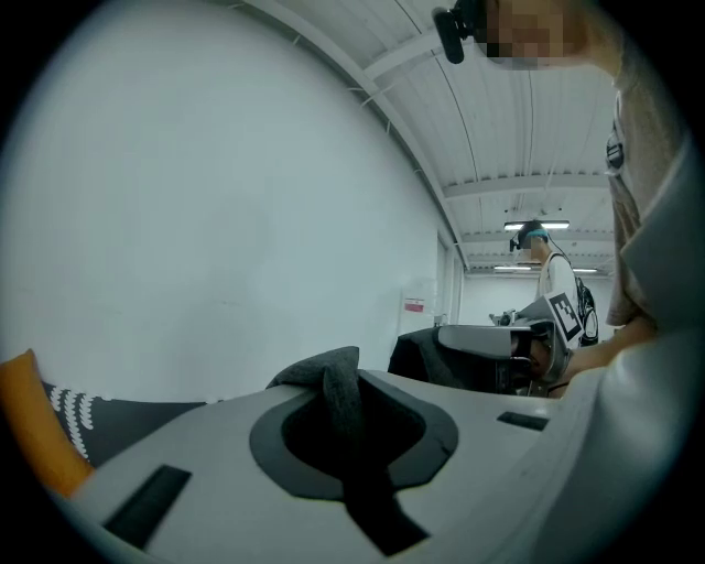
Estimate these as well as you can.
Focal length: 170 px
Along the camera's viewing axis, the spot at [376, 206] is 38.3 inches out.
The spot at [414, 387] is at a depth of 2.8 inches.
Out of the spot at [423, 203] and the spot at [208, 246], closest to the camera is the spot at [208, 246].
